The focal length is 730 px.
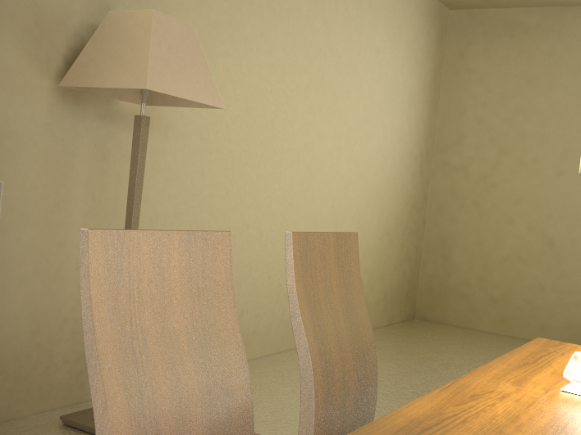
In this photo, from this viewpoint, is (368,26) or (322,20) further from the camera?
(368,26)

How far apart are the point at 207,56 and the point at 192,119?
14.0 inches

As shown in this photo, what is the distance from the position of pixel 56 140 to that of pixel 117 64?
484 millimetres

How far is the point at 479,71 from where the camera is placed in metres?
6.72

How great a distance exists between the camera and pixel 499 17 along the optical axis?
21.8ft

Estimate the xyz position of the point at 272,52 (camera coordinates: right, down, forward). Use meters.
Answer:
(-0.11, -1.02, 4.51)

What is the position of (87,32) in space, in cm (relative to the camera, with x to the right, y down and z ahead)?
(-90, -82, 330)

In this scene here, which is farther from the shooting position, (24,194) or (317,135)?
(317,135)

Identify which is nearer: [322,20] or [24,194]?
[24,194]

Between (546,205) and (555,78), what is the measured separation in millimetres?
1134

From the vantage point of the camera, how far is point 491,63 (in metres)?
6.66

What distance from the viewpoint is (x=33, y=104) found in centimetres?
310

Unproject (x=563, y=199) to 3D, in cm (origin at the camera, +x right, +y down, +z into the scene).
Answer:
(240, -16, 628)

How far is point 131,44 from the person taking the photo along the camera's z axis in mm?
2995

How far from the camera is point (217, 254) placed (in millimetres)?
1366

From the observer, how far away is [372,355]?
1.85 metres

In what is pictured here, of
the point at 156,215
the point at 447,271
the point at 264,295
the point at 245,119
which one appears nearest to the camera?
the point at 156,215

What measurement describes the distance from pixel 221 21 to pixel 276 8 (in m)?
0.56

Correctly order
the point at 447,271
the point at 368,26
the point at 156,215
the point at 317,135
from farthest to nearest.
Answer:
the point at 447,271
the point at 368,26
the point at 317,135
the point at 156,215

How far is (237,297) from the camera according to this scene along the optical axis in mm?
4478

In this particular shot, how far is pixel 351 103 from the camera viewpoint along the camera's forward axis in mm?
5441

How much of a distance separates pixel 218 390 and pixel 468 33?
6.14 m

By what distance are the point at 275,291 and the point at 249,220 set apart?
0.59m
